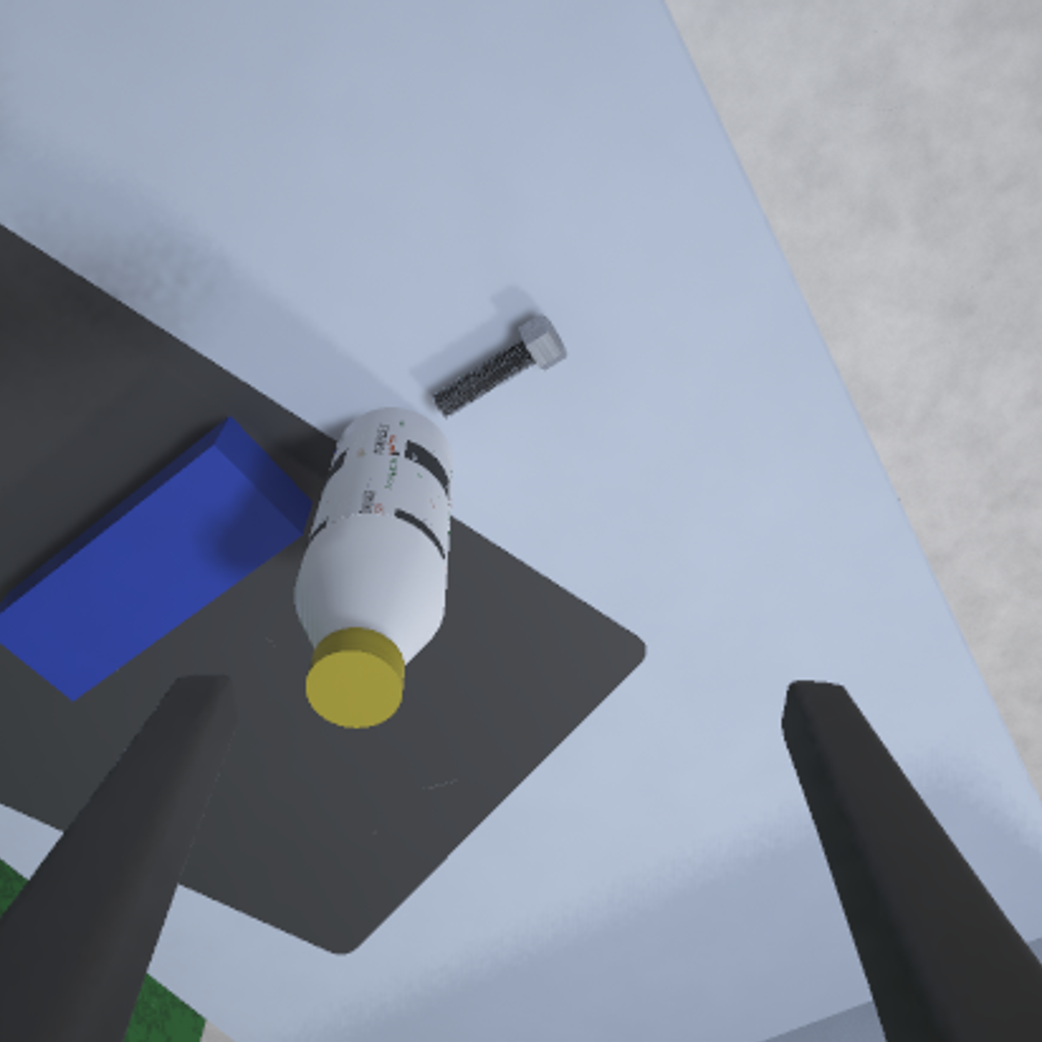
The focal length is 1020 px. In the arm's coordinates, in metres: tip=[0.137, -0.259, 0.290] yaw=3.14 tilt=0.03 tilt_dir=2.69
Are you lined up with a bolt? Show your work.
Bolt: pixel (507, 365)
Where the gripper would land: (491, 171)
Error right in the picture: about 0.006 m
Error up in the picture: about -0.073 m
Picture right, in the arm's axes = (cos(yaw), sin(yaw)) = (cos(3.14), sin(3.14)) = (-1.000, 0.002)
Picture up, in the arm's axes = (-sin(yaw), cos(yaw)) = (-0.002, -1.000)
Move = error right * picture right + error up * picture up = 0.006 * (-1.000, 0.002) + (-0.073) * (-0.002, -1.000) = (-0.006, 0.073) m
New position = tip + move = (0.137, -0.259) + (-0.006, 0.073) = (0.131, -0.186) m
Length of the move = sqrt((-0.006)^2 + 0.073^2) = 0.073 m
Lined up (within 0.02 m)? 0.073 >= 0.02, so no
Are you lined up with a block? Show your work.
Block: pixel (153, 562)
Where the gripper would land: (491, 171)
Error right in the picture: about -0.150 m
Error up in the picture: about -0.156 m
Picture right, in the arm's axes = (cos(yaw), sin(yaw)) = (cos(3.14), sin(3.14)) = (-1.000, 0.002)
Picture up, in the arm's axes = (-sin(yaw), cos(yaw)) = (-0.002, -1.000)
Move = error right * picture right + error up * picture up = -0.150 * (-1.000, 0.002) + (-0.156) * (-0.002, -1.000) = (0.150, 0.156) m
New position = tip + move = (0.137, -0.259) + (0.150, 0.156) = (0.287, -0.103) m
Length of the move = sqrt(0.150^2 + 0.156^2) = 0.216 m
Lined up (within 0.02 m)? 0.216 >= 0.02, so no
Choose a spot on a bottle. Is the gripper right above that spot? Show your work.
Bottle: pixel (375, 565)
Where the gripper would land: (491, 171)
Error right in the picture: about -0.040 m
Error up in the picture: about -0.102 m
Picture right, in the arm's axes = (cos(yaw), sin(yaw)) = (cos(3.14), sin(3.14)) = (-1.000, 0.002)
Picture up, in the arm's axes = (-sin(yaw), cos(yaw)) = (-0.002, -1.000)
Move = error right * picture right + error up * picture up = -0.040 * (-1.000, 0.002) + (-0.102) * (-0.002, -1.000) = (0.040, 0.102) m
New position = tip + move = (0.137, -0.259) + (0.040, 0.102) = (0.177, -0.157) m
Length of the move = sqrt(0.040^2 + 0.102^2) = 0.110 m
Lined up (within 0.02 m)? 0.110 >= 0.02, so no
